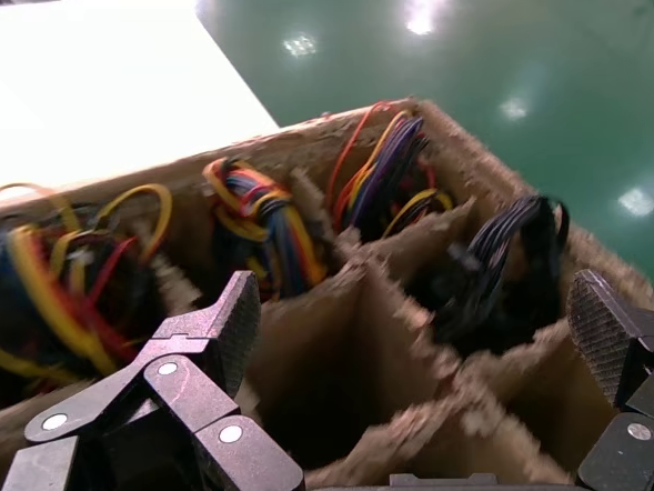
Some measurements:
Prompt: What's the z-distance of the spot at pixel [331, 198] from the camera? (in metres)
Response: Looks like 0.321 m.

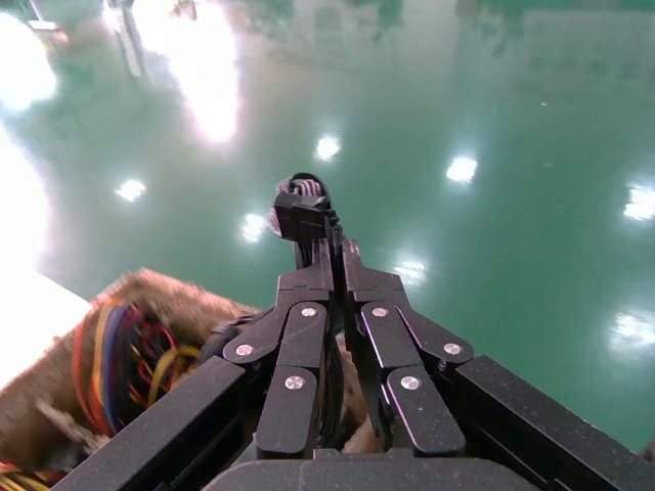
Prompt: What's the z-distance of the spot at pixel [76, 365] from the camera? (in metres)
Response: Looks like 0.279 m.

